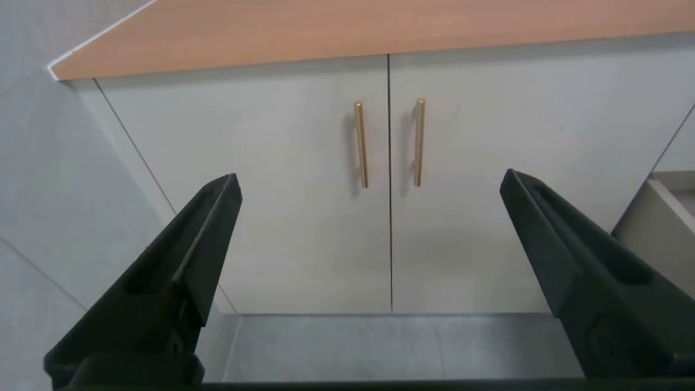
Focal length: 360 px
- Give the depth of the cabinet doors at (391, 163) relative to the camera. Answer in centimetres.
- It's 53 cm away.
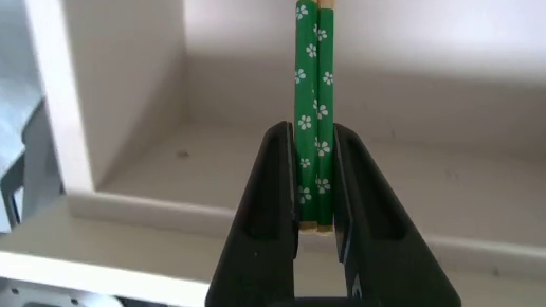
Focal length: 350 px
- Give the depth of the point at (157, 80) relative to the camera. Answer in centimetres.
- It's 25 cm away.
